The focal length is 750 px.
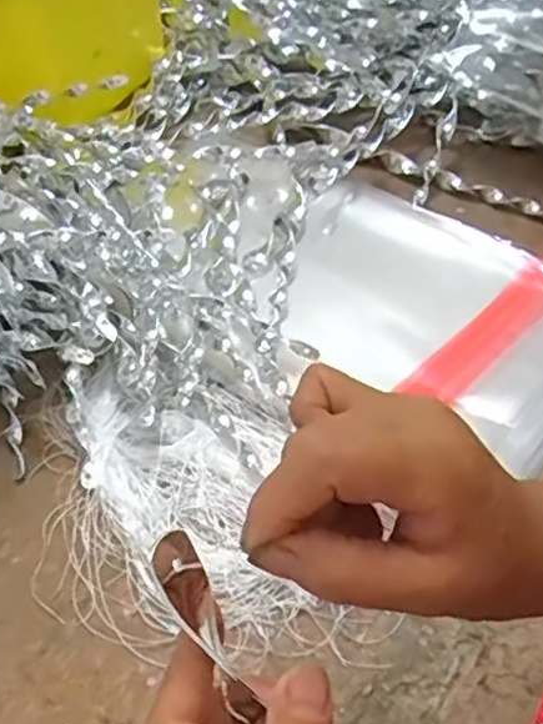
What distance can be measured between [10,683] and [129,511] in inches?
4.65

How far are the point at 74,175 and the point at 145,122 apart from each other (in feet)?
0.545

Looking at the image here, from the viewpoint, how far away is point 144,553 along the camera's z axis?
45.0cm

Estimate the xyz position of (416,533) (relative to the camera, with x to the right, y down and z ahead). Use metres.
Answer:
(0.046, 0.056, 0.248)

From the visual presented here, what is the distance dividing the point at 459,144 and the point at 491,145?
0.030 m

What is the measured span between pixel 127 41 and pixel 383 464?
718mm

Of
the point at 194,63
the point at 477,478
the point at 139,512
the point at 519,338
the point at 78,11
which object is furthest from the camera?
the point at 194,63

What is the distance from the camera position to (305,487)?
0.231 meters

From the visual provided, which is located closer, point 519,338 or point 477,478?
point 477,478

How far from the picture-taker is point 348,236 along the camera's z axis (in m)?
0.666

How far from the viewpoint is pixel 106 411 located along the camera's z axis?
0.526 m

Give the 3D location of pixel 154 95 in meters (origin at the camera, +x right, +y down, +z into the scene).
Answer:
(-0.130, -0.295, 0.823)

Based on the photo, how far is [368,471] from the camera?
0.229 m

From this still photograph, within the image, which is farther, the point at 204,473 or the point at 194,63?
the point at 194,63

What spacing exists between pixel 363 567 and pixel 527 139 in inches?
25.03

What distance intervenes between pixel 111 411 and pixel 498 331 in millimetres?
281

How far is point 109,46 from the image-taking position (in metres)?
0.788

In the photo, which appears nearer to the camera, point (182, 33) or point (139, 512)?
point (139, 512)

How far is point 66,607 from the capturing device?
1.412ft

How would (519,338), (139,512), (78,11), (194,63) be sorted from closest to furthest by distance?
(139,512) → (519,338) → (78,11) → (194,63)

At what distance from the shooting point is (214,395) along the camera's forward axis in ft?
1.770

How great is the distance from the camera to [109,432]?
20.07 inches

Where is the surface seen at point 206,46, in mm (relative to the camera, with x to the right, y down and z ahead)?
(-78, -377, 895)
